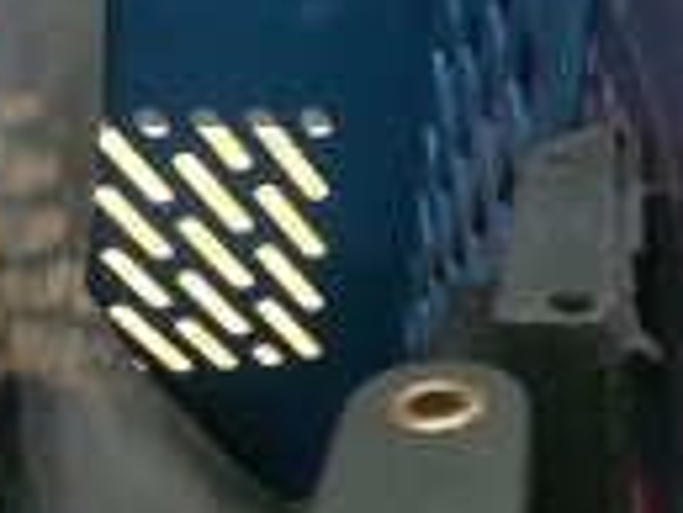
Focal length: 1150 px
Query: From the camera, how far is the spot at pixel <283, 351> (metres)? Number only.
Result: 0.30
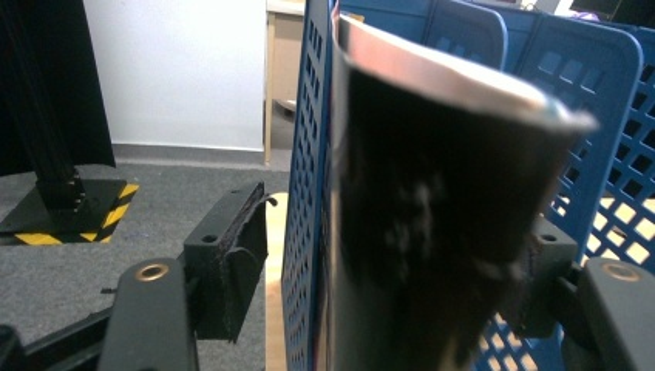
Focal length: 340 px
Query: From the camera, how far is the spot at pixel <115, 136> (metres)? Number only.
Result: 1.45
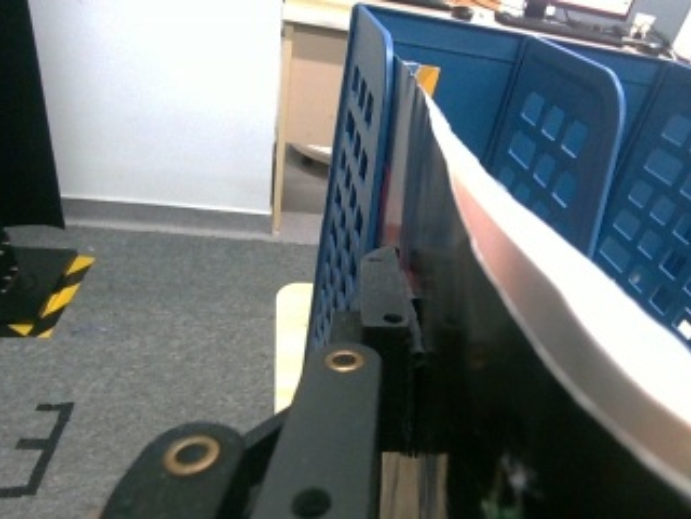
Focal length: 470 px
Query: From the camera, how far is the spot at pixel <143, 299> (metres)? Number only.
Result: 1.28
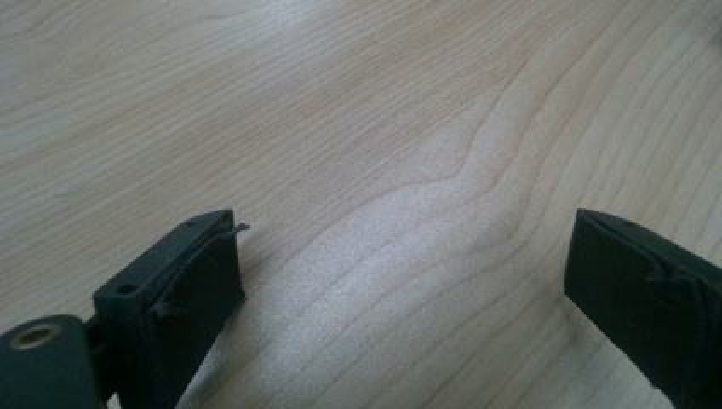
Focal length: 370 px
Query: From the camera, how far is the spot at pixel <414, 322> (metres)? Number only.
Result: 0.10
